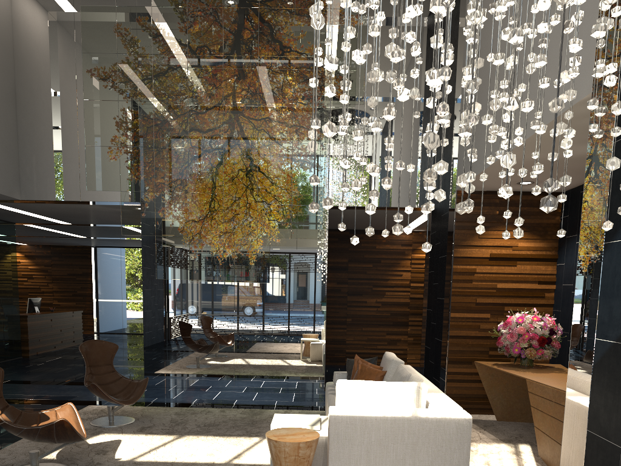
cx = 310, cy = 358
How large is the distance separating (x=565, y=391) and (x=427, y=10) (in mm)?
5982

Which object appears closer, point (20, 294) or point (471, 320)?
point (471, 320)

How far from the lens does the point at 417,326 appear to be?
10.9 m

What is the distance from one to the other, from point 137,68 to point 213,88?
100 centimetres

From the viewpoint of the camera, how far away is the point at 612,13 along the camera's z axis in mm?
1652

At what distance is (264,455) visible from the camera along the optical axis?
4.91 meters

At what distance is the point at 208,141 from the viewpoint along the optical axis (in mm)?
6790

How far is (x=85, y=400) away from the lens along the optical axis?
7.11m

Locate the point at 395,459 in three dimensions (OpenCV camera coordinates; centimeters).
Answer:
(61, 73, 380)

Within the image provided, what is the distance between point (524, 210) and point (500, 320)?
4.44ft

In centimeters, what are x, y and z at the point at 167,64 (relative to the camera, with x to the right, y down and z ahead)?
(-183, -375, 668)

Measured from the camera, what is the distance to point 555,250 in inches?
254

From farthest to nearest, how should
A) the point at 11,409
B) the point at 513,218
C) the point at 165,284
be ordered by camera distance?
the point at 165,284
the point at 513,218
the point at 11,409

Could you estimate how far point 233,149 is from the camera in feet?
22.3

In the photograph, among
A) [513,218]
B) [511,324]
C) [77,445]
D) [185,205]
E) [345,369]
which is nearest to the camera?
[77,445]

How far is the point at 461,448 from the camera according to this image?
3.78 meters

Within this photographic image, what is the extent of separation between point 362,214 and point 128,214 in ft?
12.0

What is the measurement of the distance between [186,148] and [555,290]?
504cm

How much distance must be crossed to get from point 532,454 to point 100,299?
50.2 feet

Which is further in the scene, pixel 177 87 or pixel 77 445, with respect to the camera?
pixel 177 87

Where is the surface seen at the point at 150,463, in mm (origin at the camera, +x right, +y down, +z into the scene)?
(-1412, 923, 4620)

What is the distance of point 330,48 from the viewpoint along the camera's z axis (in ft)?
21.7

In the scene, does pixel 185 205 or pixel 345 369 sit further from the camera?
pixel 345 369
